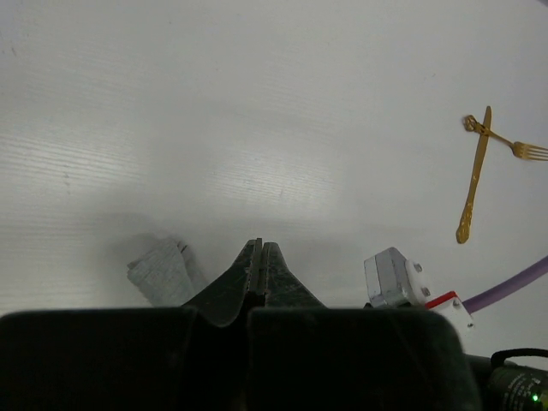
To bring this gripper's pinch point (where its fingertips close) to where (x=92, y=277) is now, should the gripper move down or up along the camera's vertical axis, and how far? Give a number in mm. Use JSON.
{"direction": "down", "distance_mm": 46}

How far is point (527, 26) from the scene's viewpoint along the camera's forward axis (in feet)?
1.857

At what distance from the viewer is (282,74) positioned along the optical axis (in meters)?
0.375

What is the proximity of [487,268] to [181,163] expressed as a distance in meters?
0.527

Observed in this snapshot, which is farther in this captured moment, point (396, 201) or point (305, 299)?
point (396, 201)

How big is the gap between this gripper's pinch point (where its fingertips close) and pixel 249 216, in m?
0.222

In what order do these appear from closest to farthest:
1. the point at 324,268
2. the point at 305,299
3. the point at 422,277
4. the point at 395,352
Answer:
the point at 395,352 < the point at 305,299 < the point at 422,277 < the point at 324,268

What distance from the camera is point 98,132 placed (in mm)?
301

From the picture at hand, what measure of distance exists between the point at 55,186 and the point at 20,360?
0.310 m

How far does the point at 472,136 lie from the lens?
524mm

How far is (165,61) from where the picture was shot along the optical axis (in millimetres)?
322

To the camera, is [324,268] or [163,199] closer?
[163,199]

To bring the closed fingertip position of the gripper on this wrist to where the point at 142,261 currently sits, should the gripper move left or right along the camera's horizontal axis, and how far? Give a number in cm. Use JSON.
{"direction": "left", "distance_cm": 12.1}

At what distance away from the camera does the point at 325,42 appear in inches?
15.59

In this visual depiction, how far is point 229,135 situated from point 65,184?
0.526ft

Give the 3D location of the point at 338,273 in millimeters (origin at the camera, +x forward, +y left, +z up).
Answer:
(427, -79, -81)

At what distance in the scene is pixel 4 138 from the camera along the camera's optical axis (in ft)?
0.893

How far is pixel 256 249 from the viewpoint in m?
0.128

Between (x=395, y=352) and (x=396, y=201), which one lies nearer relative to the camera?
(x=395, y=352)

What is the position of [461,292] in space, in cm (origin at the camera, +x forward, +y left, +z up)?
(53.5, -29.8, -13.2)

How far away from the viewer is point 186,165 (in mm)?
337

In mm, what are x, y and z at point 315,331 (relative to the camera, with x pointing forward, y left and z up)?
(33, -4, -12)

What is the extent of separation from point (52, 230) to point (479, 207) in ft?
1.920

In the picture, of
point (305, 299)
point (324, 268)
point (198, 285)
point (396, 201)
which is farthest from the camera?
point (396, 201)

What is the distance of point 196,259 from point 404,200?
296mm

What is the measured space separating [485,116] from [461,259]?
23.2cm

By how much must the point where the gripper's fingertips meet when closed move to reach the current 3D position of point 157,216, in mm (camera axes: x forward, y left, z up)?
(178, 111, 10)
